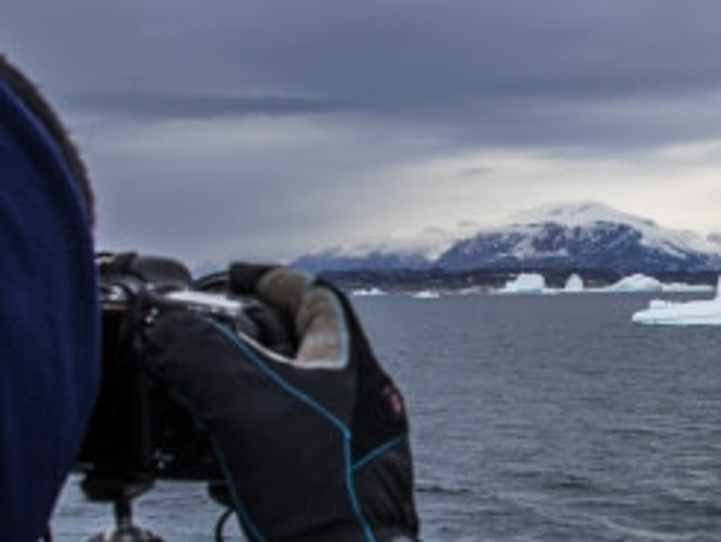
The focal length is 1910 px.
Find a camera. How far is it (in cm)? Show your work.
Location: (136, 396)
Edges: (122, 499), (183, 266)
Size in pixels = √((183 - 122)² + (499 - 266)²) = 241 px
Actual size ≈ 10.9 cm
Distance from the camera = focal length × actual size / size in pixels = 1910 × 10.9 / 241 = 86.4 cm
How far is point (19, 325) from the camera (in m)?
0.698
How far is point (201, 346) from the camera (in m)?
0.813
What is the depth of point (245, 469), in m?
0.796
